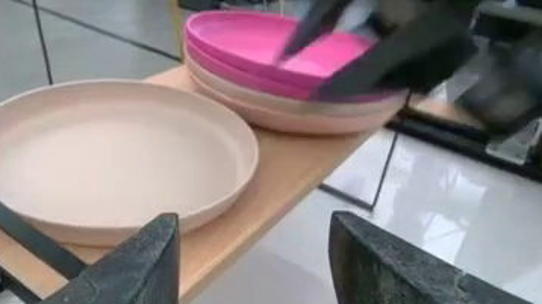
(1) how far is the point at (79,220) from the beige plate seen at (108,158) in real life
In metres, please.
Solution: 0.069 metres or so.
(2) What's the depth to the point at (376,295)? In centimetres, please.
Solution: The camera is 8.5 centimetres from the point at (376,295).
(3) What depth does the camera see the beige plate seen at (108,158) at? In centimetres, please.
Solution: Depth: 33.0 centimetres.
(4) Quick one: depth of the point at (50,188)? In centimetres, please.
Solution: 29.1 centimetres, roughly.
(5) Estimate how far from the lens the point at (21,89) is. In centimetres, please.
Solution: The camera is 248.5 centimetres from the point at (21,89).
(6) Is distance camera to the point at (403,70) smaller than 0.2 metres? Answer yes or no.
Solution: No
